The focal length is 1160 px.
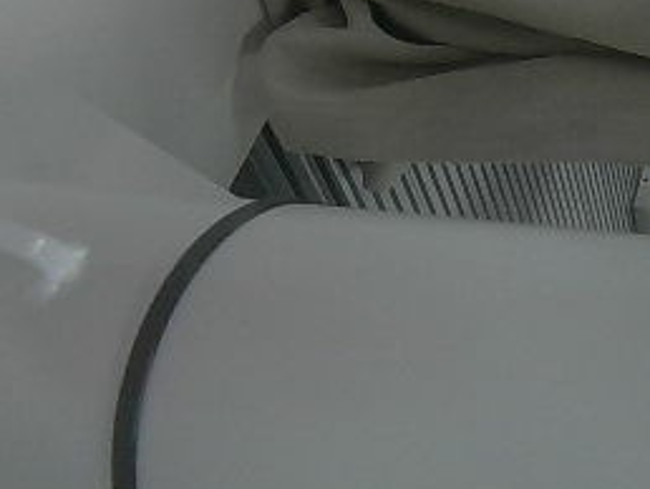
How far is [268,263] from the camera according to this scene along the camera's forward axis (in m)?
0.32

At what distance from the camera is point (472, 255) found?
30.4 cm

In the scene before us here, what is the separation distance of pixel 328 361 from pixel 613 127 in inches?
14.79

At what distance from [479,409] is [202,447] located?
0.238 feet

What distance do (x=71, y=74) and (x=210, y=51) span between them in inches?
4.47

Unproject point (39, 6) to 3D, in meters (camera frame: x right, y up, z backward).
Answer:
(-0.126, 0.107, -0.545)

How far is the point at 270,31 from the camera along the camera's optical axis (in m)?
0.71

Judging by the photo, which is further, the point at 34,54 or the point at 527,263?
the point at 34,54

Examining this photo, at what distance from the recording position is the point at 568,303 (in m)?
0.28

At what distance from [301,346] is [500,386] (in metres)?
0.05

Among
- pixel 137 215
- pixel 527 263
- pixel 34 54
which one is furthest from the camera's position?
pixel 34 54

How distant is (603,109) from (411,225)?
0.33 meters

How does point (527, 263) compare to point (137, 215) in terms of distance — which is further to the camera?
point (137, 215)

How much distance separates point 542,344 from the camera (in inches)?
10.73

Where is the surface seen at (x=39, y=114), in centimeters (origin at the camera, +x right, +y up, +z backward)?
(-11.0, 5.1, -47.9)

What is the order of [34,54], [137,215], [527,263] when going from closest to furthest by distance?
1. [527,263]
2. [137,215]
3. [34,54]

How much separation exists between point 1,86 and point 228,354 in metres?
0.24

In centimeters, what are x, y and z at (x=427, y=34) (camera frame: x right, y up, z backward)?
(5.8, 12.3, -67.3)

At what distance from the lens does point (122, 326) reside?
318 mm

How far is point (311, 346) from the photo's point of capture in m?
0.29

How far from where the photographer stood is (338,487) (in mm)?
283

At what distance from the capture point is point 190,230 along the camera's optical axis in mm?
335
